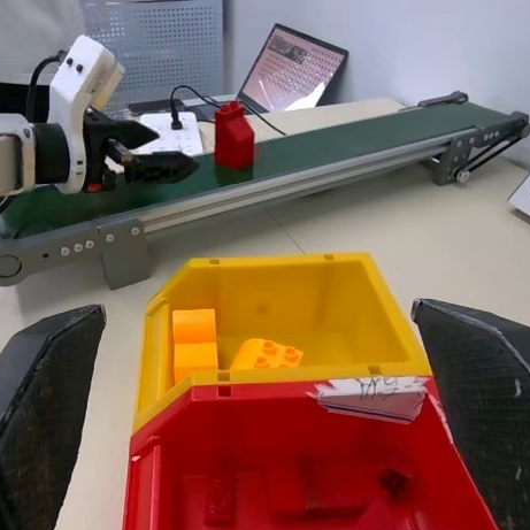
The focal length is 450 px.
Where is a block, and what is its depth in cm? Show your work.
Position in the image: (258, 353)
Edges: (236, 354), (301, 352)
Size in pixels = √((301 - 236)² + (354 - 352)²) = 65 px
True size ≈ 4.5 cm
Depth = focal length × true size / size in pixels = 450 × 4.5 / 65 = 31.2 cm
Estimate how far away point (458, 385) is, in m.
0.084
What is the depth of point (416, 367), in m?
0.247
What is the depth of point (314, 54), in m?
1.212
